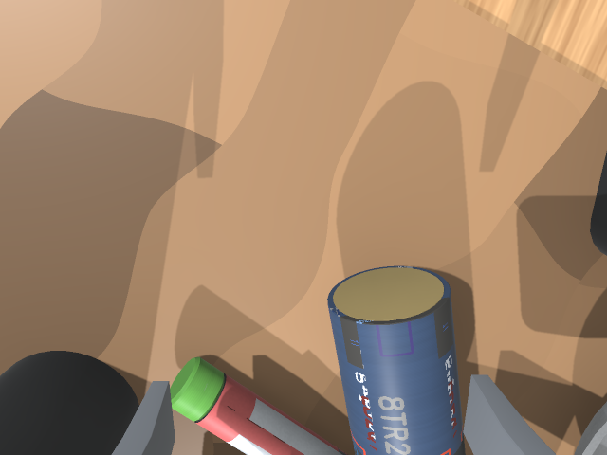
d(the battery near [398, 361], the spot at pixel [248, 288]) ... 5 cm.
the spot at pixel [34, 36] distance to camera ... 13 cm.
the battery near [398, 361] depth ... 13 cm.
